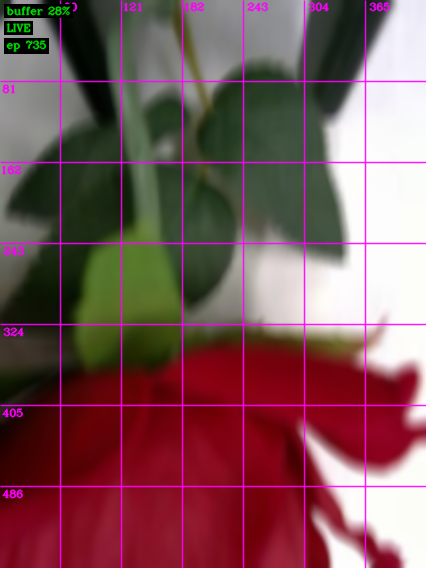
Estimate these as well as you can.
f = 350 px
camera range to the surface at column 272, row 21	106 millimetres
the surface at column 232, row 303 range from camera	103 millimetres
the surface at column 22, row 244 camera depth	101 millimetres
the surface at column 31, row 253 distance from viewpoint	101 millimetres
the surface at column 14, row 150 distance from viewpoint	100 millimetres
